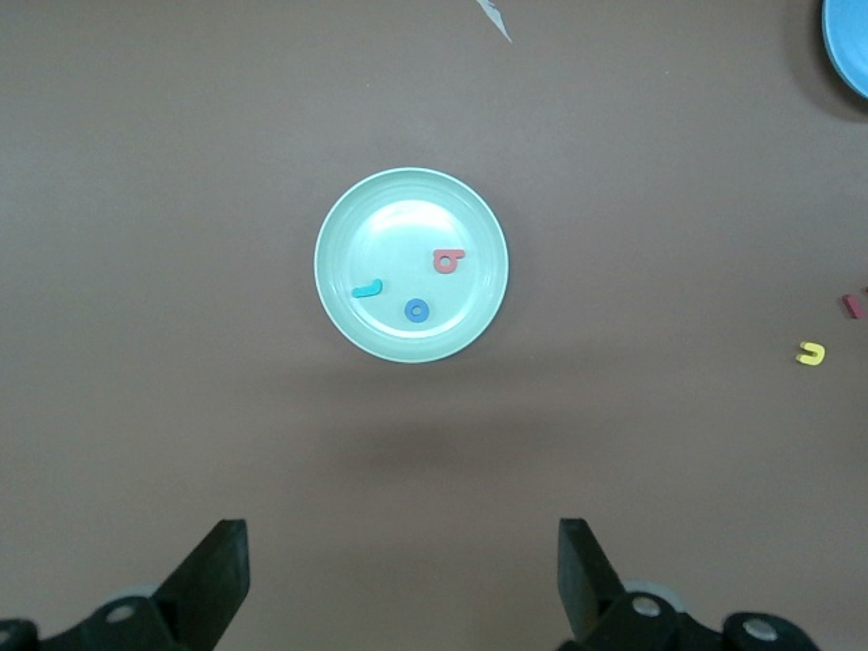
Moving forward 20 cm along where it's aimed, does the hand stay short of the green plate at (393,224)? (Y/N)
Y
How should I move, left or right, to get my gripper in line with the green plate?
left
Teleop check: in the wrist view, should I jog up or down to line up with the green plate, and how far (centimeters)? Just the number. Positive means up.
13.9
